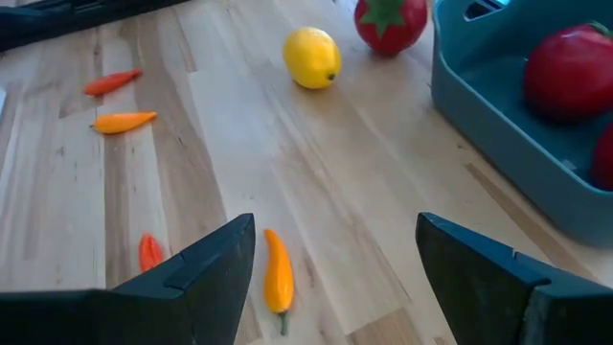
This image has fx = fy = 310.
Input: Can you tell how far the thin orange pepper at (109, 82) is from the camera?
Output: approx. 32.3 cm
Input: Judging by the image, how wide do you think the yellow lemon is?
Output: approx. 4.7 cm
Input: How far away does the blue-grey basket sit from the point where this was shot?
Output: approx. 17.9 cm
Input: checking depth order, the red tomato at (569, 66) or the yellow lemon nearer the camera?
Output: the red tomato
